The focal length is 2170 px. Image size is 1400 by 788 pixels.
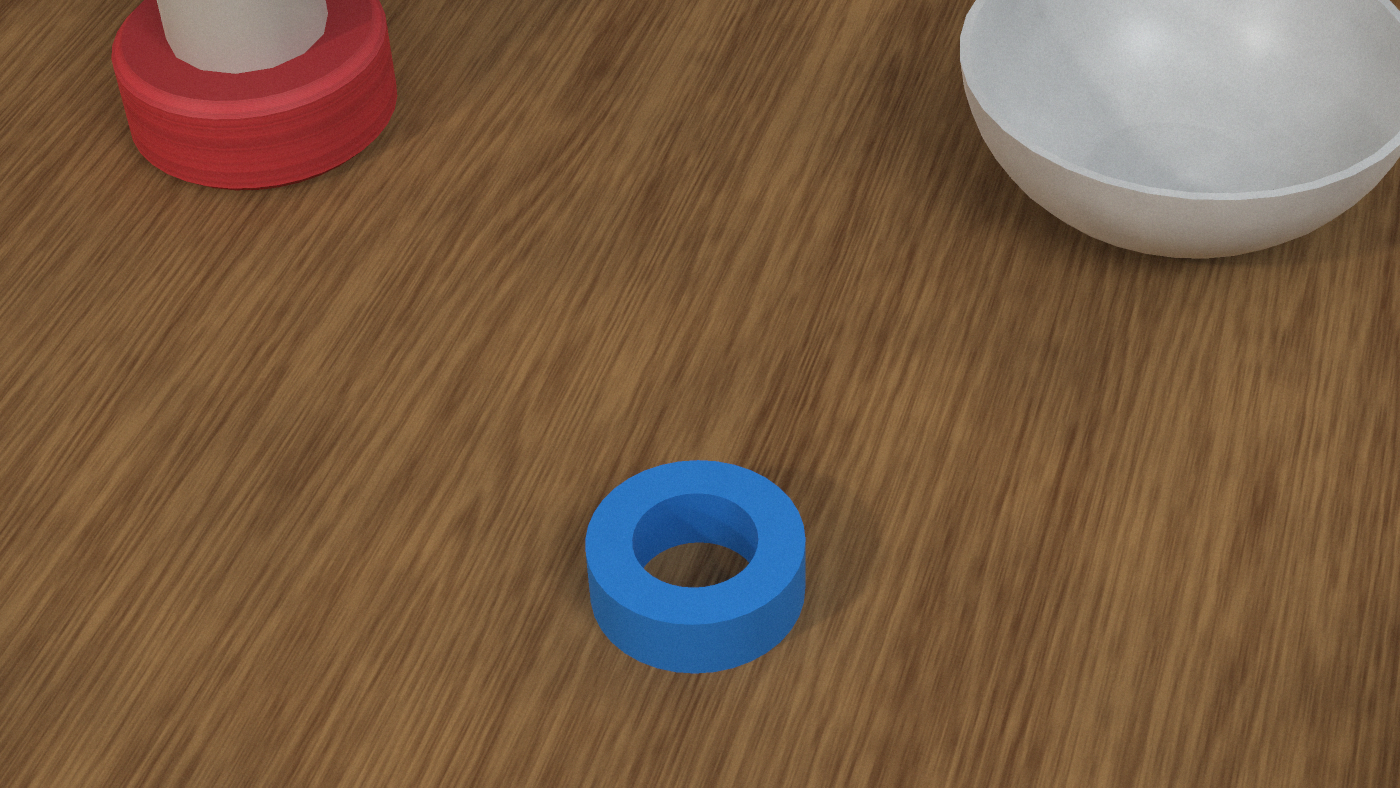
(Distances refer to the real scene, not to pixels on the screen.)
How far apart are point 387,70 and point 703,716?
26.6 cm

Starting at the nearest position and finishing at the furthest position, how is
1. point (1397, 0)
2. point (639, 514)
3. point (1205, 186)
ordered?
point (639, 514)
point (1205, 186)
point (1397, 0)

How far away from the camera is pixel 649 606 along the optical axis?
0.535 metres

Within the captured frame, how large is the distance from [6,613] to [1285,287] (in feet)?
1.219

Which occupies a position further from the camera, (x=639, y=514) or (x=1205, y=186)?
(x=1205, y=186)

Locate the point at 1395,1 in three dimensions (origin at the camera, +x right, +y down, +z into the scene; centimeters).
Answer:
(60.7, -34.3, 189.6)

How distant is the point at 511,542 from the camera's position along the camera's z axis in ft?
1.892

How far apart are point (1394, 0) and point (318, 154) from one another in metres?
1.441

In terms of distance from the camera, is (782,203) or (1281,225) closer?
(1281,225)

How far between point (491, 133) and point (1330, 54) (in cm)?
26.6

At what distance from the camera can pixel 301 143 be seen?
0.676 metres

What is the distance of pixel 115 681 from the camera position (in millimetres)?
547

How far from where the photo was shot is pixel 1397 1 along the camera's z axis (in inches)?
74.63

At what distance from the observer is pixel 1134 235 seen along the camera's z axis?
0.614m

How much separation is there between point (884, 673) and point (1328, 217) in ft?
0.630

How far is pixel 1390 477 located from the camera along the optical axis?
584 mm

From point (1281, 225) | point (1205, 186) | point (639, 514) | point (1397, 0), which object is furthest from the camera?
point (1397, 0)

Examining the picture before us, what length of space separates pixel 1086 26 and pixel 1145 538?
0.656ft

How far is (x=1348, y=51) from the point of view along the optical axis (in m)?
0.670

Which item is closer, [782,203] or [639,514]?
[639,514]

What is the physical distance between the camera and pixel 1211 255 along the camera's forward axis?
2.045 ft

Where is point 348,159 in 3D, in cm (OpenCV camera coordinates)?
(-11.2, -7.5, 69.1)

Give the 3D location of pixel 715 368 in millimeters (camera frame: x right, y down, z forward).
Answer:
(4, -7, 622)
